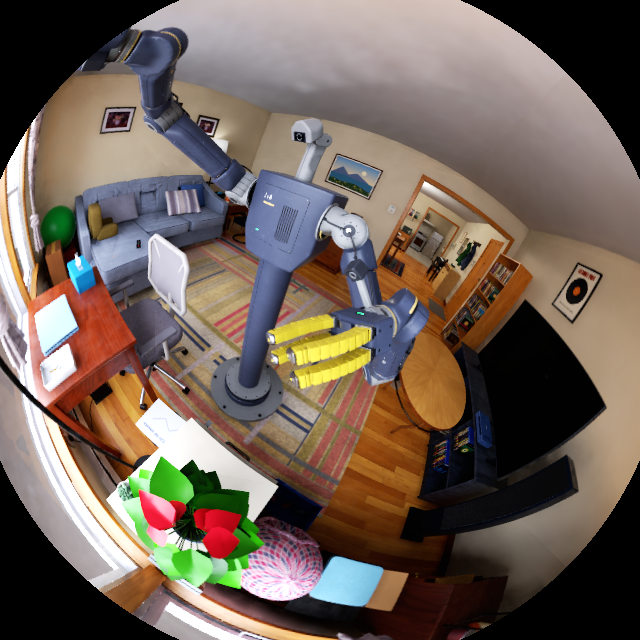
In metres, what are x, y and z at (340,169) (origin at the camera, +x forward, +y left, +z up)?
(2.963, -0.352, 2.581)

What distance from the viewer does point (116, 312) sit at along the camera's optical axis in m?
0.611

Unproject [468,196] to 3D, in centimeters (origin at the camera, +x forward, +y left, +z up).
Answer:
(229.1, -229.9, 191.2)

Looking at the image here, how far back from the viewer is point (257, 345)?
40.56 inches

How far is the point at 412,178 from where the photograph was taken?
257.2 centimetres

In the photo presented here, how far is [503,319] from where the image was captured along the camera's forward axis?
6.804 feet

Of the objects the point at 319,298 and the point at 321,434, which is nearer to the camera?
the point at 321,434

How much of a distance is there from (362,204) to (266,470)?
12.149 ft

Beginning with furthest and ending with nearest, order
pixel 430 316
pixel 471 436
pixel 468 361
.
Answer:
pixel 430 316 → pixel 468 361 → pixel 471 436

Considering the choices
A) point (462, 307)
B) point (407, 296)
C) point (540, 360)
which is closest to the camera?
point (407, 296)

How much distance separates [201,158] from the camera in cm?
45.9

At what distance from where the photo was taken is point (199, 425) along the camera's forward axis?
55.0 centimetres

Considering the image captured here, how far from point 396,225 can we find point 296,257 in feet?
9.905

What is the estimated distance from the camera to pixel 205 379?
4.383ft

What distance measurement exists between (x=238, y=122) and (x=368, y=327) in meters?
4.497

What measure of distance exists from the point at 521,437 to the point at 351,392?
1.435 metres

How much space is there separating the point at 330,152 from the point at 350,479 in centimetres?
438.8

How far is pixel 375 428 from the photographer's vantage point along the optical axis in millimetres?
1556

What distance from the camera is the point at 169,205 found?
2029 mm

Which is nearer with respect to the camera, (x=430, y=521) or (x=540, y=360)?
(x=430, y=521)

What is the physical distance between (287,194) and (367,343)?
53.8 centimetres

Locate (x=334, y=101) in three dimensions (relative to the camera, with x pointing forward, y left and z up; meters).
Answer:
(1.633, -0.184, 2.775)

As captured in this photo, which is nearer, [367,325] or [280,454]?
[367,325]
